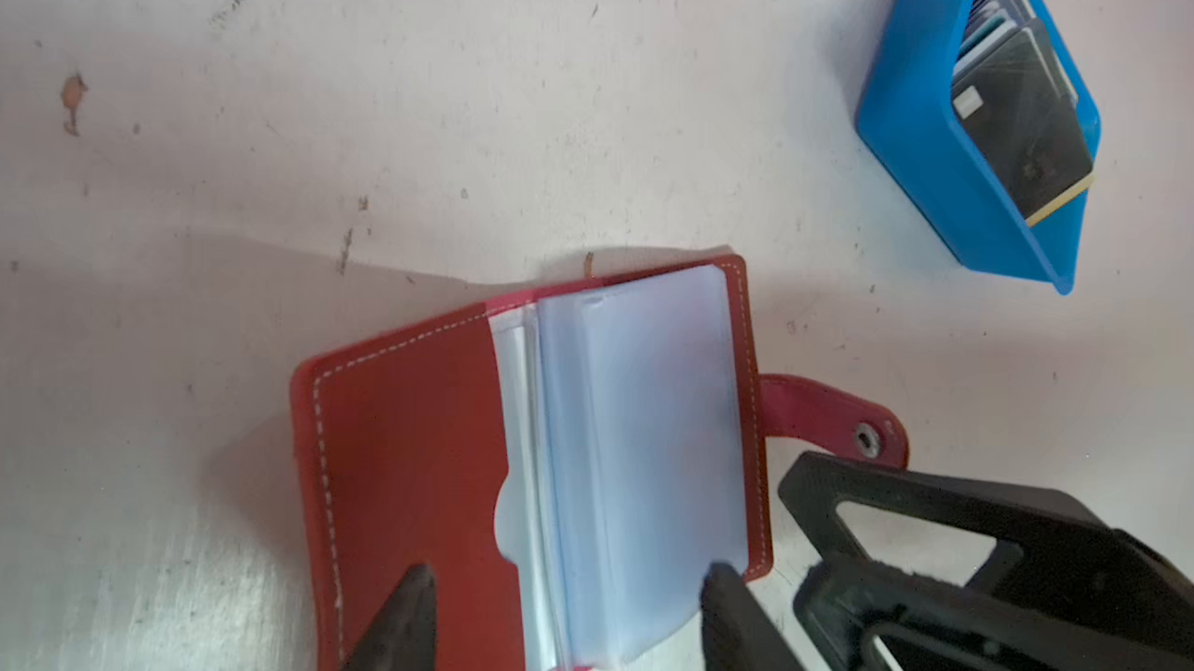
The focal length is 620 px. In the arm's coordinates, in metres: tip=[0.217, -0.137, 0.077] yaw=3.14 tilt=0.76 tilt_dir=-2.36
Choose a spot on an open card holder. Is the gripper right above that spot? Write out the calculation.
Open card holder: pixel (409, 437)
Spot straight below the gripper: (428, 505)
Error right in the image ≈ -0.005 m
Error up in the image ≈ 0.015 m
Image right, in the arm's axes = (cos(yaw), sin(yaw)) = (cos(3.14), sin(3.14)) = (-1.000, 0.002)
Image up, in the arm's axes = (-sin(yaw), cos(yaw)) = (-0.002, -1.000)
Move = error right · image right + error up · image up = -0.005 · (-1.000, 0.002) + 0.015 · (-0.002, -1.000) = (0.005, -0.015) m
Target = tip + move = (0.217, -0.137) + (0.005, -0.015) = (0.222, -0.152) m
Length of the move = √(0.005² + (-0.015)²) = 0.016 m
Lined up (within 0.02 m)? 0.016 < 0.02, so yes
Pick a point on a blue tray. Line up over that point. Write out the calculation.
Blue tray: pixel (917, 110)
Spot straight below the gripper: (428, 505)
Error right in the image ≈ 0.179 m
Error up in the image ≈ 0.105 m
Image right, in the arm's axes = (cos(yaw), sin(yaw)) = (cos(3.14), sin(3.14)) = (-1.000, 0.002)
Image up, in the arm's axes = (-sin(yaw), cos(yaw)) = (-0.002, -1.000)
Move = error right · image right + error up · image up = 0.179 · (-1.000, 0.002) + 0.105 · (-0.002, -1.000) = (-0.179, -0.105) m
Target = tip + move = (0.217, -0.137) + (-0.179, -0.105) = (0.038, -0.242) m
Length of the move = √((-0.179)² + (-0.105)²) = 0.208 m
Lined up before the move (within 0.02 m)? 0.208 ≥ 0.02, so no
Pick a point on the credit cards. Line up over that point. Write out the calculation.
Credit cards: pixel (1023, 119)
Spot straight below the gripper: (428, 505)
Error right in the image ≈ 0.233 m
Error up in the image ≈ 0.107 m
Image right, in the arm's axes = (cos(yaw), sin(yaw)) = (cos(3.14), sin(3.14)) = (-1.000, 0.002)
Image up, in the arm's axes = (-sin(yaw), cos(yaw)) = (-0.002, -1.000)
Move = error right · image right + error up · image up = 0.233 · (-1.000, 0.002) + 0.107 · (-0.002, -1.000) = (-0.233, -0.107) m
Target = tip + move = (0.217, -0.137) + (-0.233, -0.107) = (-0.016, -0.244) m
Length of the move = √((-0.233)² + (-0.107)²) = 0.256 m
Lined up before the move (within 0.02 m)? 0.256 ≥ 0.02, so no
